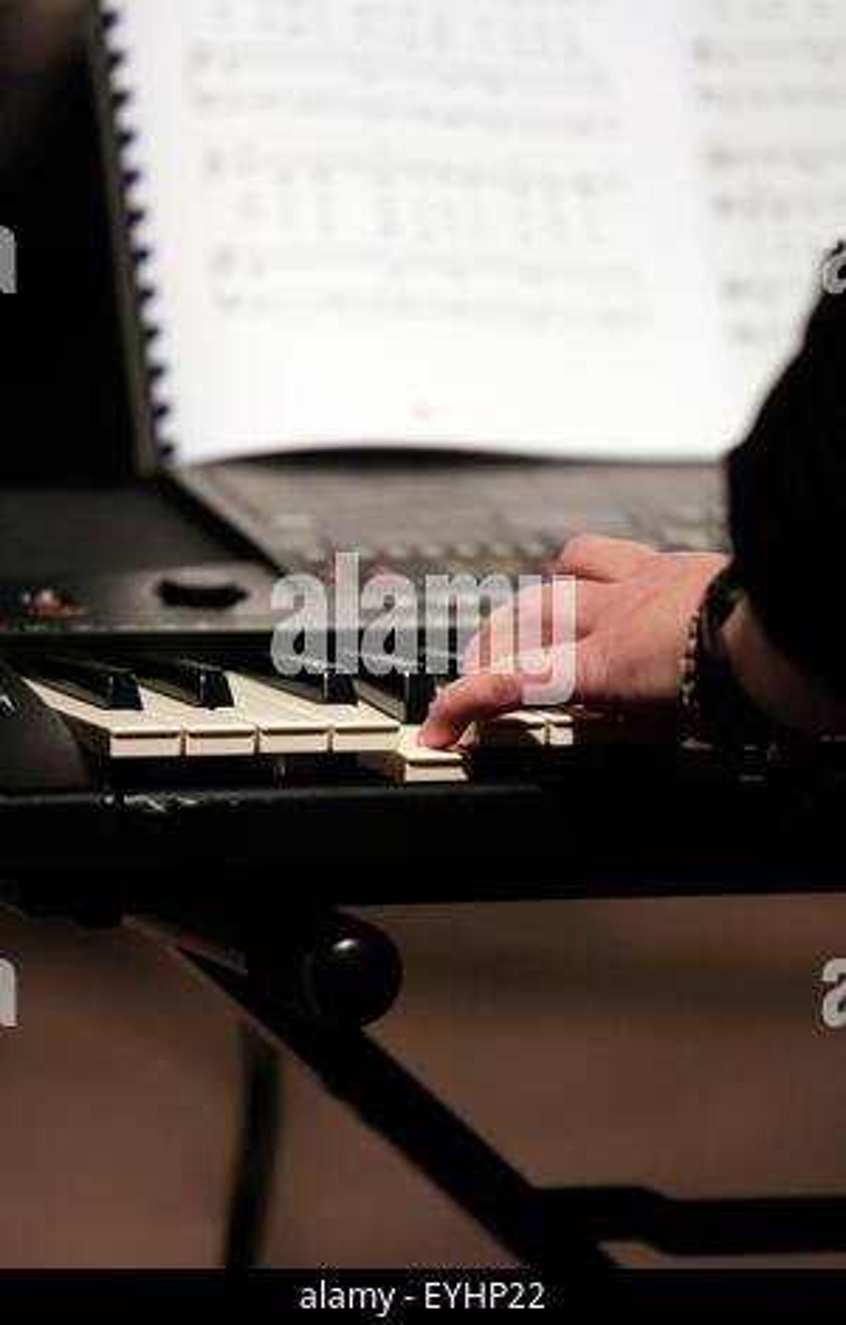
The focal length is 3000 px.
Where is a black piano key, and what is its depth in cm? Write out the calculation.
Location: (305, 680)
Endpoints: (238, 663), (353, 692)
Size in pixels = √((353 − 238)² + (692 − 663)²) = 119 px
Real size ≈ 3.8 cm
Distance = focal length × real size / size in pixels = 3000 × 3.8 / 119 = 95.8 cm
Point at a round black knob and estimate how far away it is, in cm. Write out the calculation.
Location: (328, 971)
Endpoints: (249, 959), (401, 979)
Size in pixels = √((401 − 249)² + (979 − 959)²) = 153 px
Real size ≈ 4.7 cm
Distance = focal length × real size / size in pixels = 3000 × 4.7 / 153 = 92.2 cm
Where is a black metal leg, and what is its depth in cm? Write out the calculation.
Location: (418, 1129)
Endpoints: (187, 954), (610, 1264)
Size in pixels = √((610 − 187)² + (1264 − 954)²) = 524 px
Real size ≈ 18.6 cm
Distance = focal length × real size / size in pixels = 3000 × 18.6 / 524 = 106.5 cm
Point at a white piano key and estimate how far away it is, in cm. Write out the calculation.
Location: (114, 728)
Endpoints: (29, 683), (181, 751)
Size in pixels = √((181 − 29)² + (751 − 683)²) = 167 px
Real size ≈ 4.9 cm
Distance = focal length × real size / size in pixels = 3000 × 4.9 / 167 = 88.0 cm
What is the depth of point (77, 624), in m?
1.094
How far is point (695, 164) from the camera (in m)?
1.393
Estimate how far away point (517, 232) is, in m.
1.355
